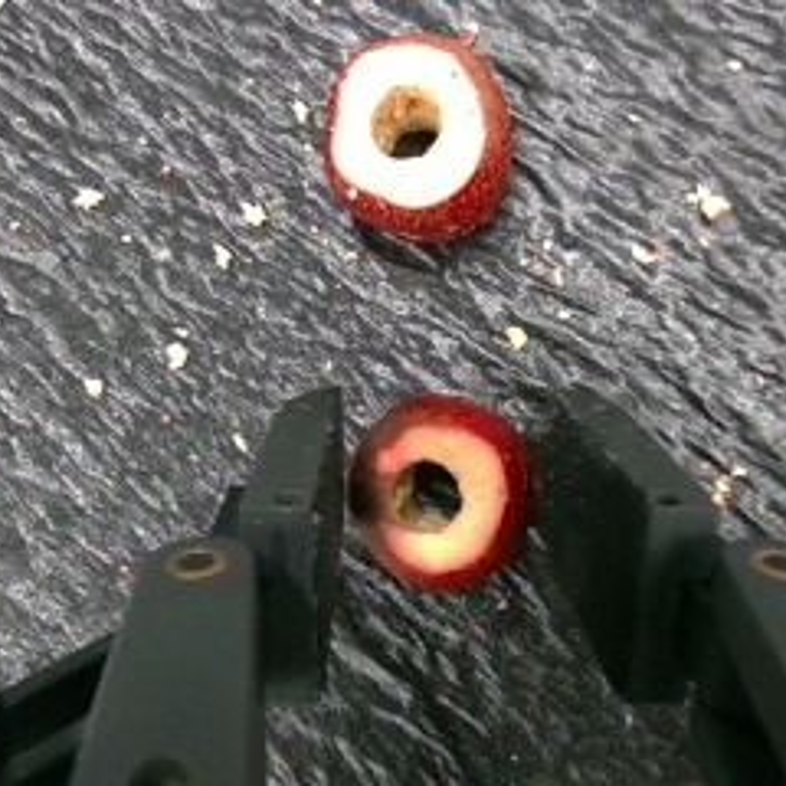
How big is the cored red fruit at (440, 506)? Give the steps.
Real size ≈ 2.8 cm
Endpoints: (440, 394), (440, 587)
Apparent size = 587 - 394 = 193 px
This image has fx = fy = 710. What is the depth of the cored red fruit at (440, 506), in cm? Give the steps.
Depth = focal length * real size / apparent size = 710 * 2.8 / 193 = 10.3 cm
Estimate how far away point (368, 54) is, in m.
0.10
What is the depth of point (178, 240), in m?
0.13
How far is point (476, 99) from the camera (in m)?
0.10
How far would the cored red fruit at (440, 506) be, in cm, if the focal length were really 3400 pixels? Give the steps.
Depth = focal length * real size / apparent size = 3400 * 2.8 / 193 = 49.3 cm
